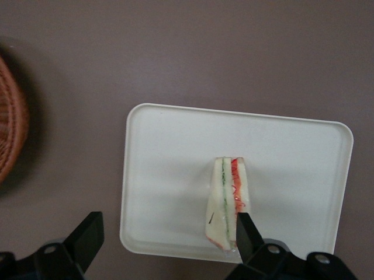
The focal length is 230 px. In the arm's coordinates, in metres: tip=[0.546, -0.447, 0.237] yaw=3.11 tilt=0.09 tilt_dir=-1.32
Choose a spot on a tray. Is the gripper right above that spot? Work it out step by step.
Tray: pixel (176, 174)
Going straight down, the gripper lands at: (184, 162)
Error right in the picture ≈ -0.014 m
Error up in the picture ≈ -0.021 m
Picture right, in the arm's axes = (cos(yaw), sin(yaw)) = (cos(3.11), sin(3.11)) = (-1.000, 0.032)
Picture up, in the arm's axes = (-sin(yaw), cos(yaw)) = (-0.032, -1.000)
Move = error right × picture right + error up × picture up = -0.014 × (-1.000, 0.032) + (-0.021) × (-0.032, -1.000) = (0.015, 0.021) m
Goal = tip + move = (0.546, -0.447) + (0.015, 0.021) = (0.561, -0.426) m
Distance to move = √(0.015² + 0.021²) = 0.026 m
Lined up (within 0.02 m)? 0.026 ≥ 0.02, so no
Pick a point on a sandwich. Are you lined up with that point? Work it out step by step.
Sandwich: pixel (229, 201)
Going straight down, the gripper lands at: (184, 162)
Error right in the picture ≈ 0.072 m
Error up in the picture ≈ -0.054 m
Picture right, in the arm's axes = (cos(yaw), sin(yaw)) = (cos(3.11), sin(3.11)) = (-1.000, 0.032)
Picture up, in the arm's axes = (-sin(yaw), cos(yaw)) = (-0.032, -1.000)
Move = error right × picture right + error up × picture up = 0.072 × (-1.000, 0.032) + (-0.054) × (-0.032, -1.000) = (-0.070, 0.056) m
Goal = tip + move = (0.546, -0.447) + (-0.070, 0.056) = (0.476, -0.391) m
Distance to move = √((-0.070)² + 0.056²) = 0.090 m
Lined up (within 0.02 m)? 0.090 ≥ 0.02, so no
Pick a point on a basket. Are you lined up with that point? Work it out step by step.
Basket: pixel (11, 117)
Going straight down, the gripper lands at: (184, 162)
Error right in the picture ≈ -0.251 m
Error up in the picture ≈ 0.078 m
Picture right, in the arm's axes = (cos(yaw), sin(yaw)) = (cos(3.11), sin(3.11)) = (-1.000, 0.032)
Picture up, in the arm's axes = (-sin(yaw), cos(yaw)) = (-0.032, -1.000)
Move = error right × picture right + error up × picture up = -0.251 × (-1.000, 0.032) + 0.078 × (-0.032, -1.000) = (0.249, -0.086) m
Goal = tip + move = (0.546, -0.447) + (0.249, -0.086) = (0.795, -0.533) m
Distance to move = √(0.249² + (-0.086)²) = 0.263 m
Lined up (within 0.02 m)? 0.263 ≥ 0.02, so no
